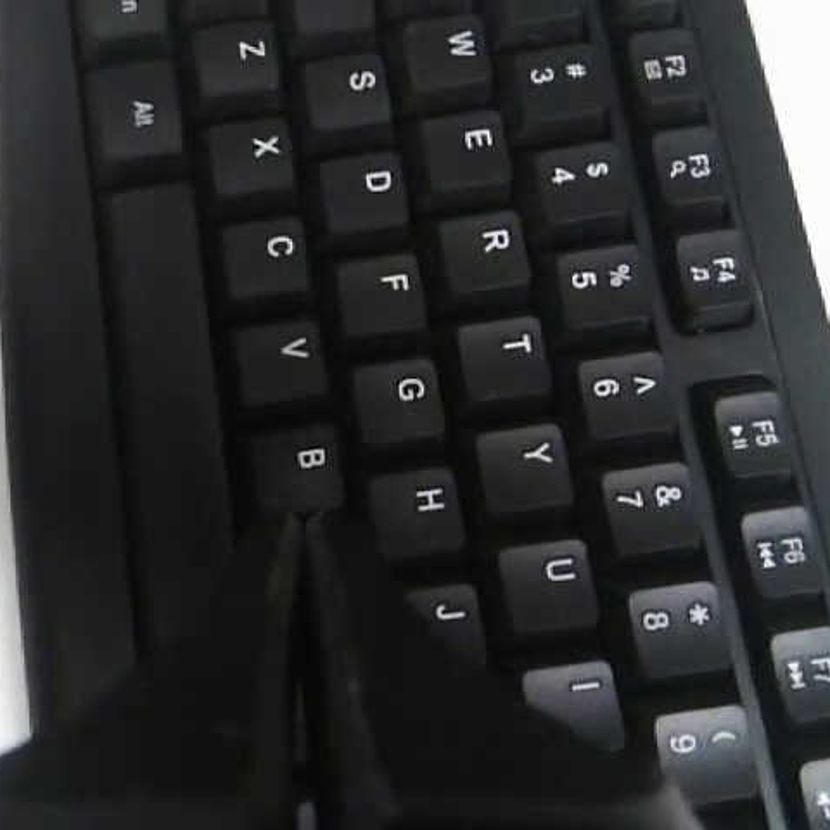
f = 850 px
**Question:** Camera-to-space bar at pixel [154, 346] range?
**Answer:** Depth: 14.9 cm.

**Question:** Operator question: how far should I jog the arm left/right and up/down to center on the space bar at pixel [154, 346]?
**Answer:** It needs 2.5 cm left and 2.7 cm up.

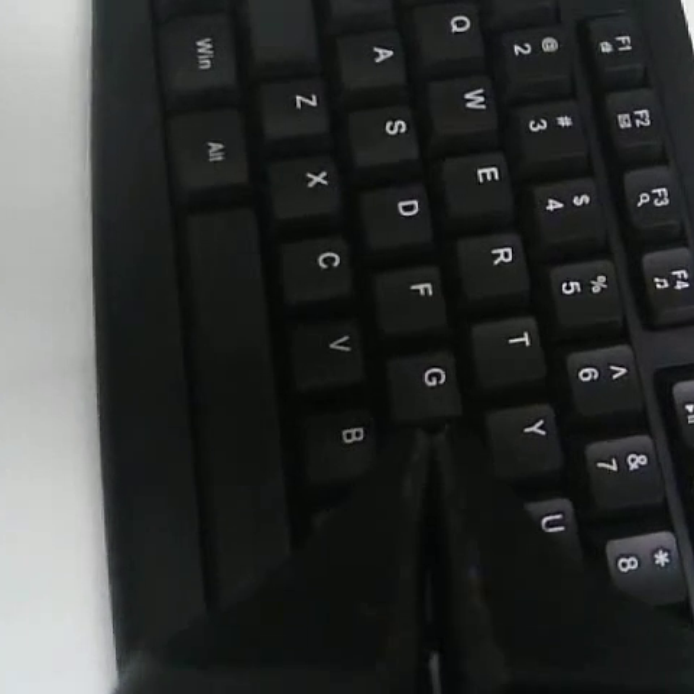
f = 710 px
**Question:** Camera-to-keyboard at pixel [395, 216] range?
**Answer:** Depth: 15.7 cm.

**Question:** Operator question: how far should I jog the arm left/right and up/down to center on the keyboard at pixel [395, 216]?
**Answer:** It needs 0.7 cm left and 4.0 cm up.

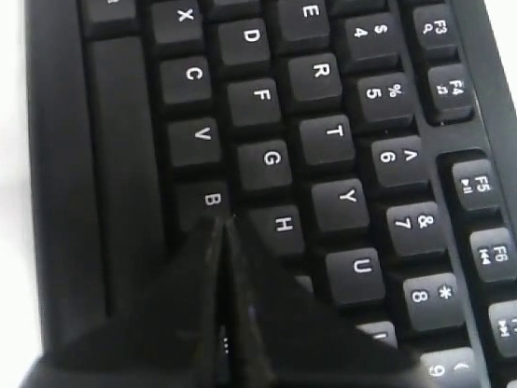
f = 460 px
**Question:** Camera-to-keyboard at pixel [312, 80] range?
**Answer:** Depth: 13.6 cm.

**Question:** Operator question: how far should I jog the arm left/right and up/down to center on the keyboard at pixel [312, 80]?
**Answer:** It needs 2.7 cm right and 4.4 cm up.

